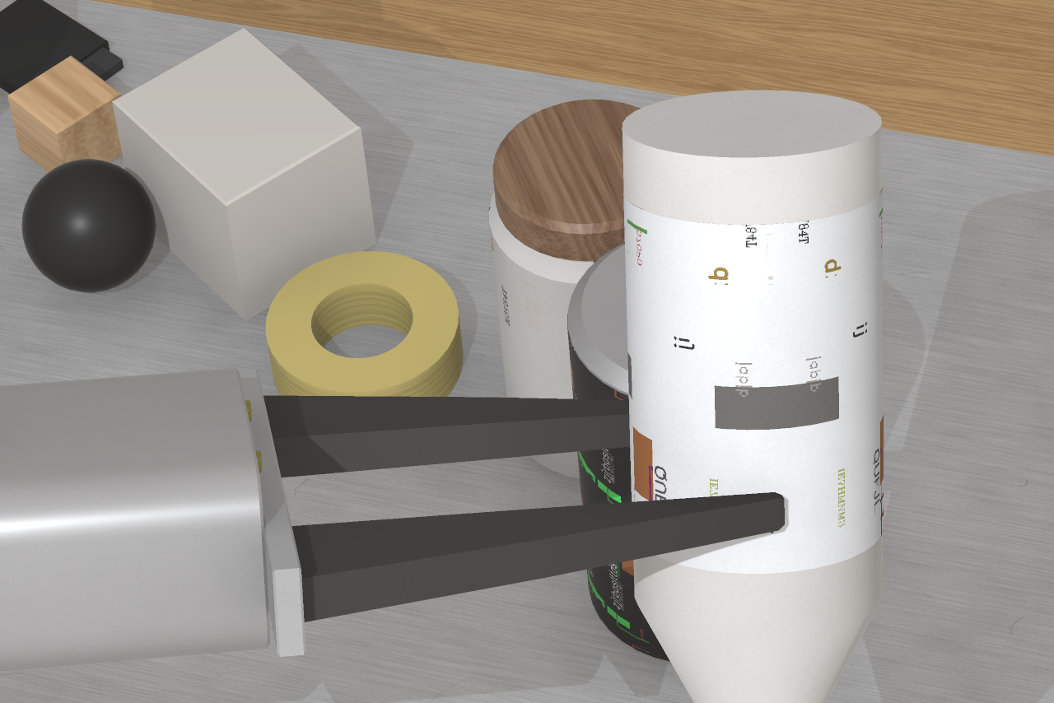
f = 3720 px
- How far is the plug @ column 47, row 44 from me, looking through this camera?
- 50.2 in
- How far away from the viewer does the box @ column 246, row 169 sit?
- 45.7 in
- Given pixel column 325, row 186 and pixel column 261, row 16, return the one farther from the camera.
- pixel column 261, row 16
